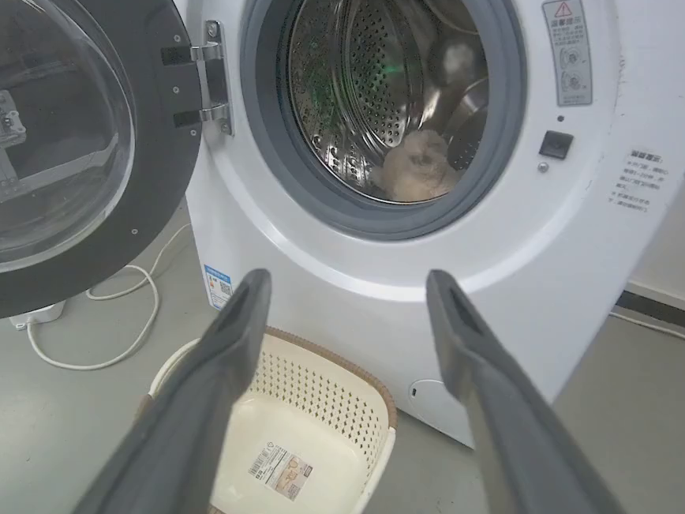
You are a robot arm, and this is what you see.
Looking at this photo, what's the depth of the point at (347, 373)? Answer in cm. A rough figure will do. 55 cm
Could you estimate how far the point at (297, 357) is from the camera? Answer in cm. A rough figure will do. 59 cm
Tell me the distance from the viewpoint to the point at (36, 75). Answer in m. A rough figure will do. 0.34 m
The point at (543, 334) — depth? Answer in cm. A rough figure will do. 42 cm
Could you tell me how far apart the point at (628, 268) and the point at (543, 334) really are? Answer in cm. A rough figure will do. 11 cm
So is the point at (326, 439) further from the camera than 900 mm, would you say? Nope
